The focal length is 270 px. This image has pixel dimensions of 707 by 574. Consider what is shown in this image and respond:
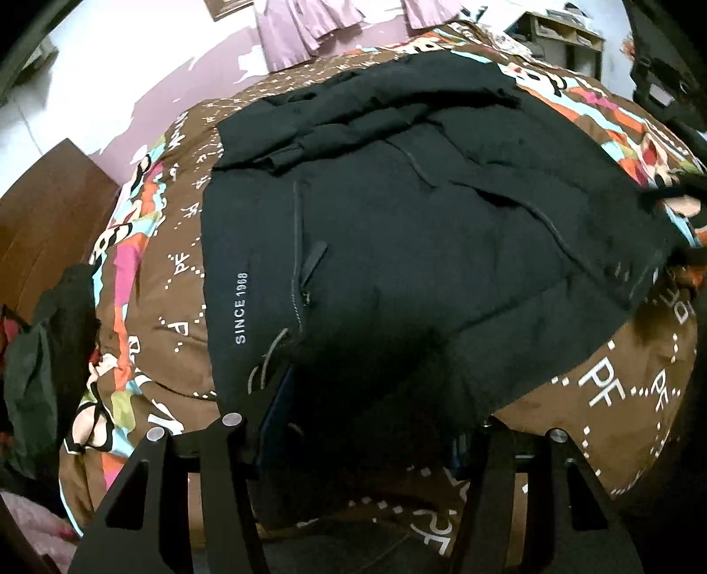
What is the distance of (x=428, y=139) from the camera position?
9.67 inches

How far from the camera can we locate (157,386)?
0.649ft

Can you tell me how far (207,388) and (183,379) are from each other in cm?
2.9

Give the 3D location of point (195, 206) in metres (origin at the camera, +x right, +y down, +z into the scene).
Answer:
(-0.214, -0.122, 0.305)

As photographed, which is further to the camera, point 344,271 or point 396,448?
point 344,271

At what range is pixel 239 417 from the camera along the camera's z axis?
0.073 meters

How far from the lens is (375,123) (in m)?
0.261

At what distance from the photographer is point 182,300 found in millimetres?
227

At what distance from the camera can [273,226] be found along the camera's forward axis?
178mm

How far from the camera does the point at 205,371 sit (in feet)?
0.642

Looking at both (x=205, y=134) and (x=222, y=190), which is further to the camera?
(x=205, y=134)

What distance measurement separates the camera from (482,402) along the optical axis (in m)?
0.087

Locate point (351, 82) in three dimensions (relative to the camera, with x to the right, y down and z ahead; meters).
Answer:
(-0.005, -0.265, 0.258)

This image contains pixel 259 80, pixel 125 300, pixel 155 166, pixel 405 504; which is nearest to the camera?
pixel 405 504

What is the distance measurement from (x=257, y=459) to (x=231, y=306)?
10.3cm

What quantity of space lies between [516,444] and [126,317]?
19.88 inches

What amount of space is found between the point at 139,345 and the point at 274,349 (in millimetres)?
233
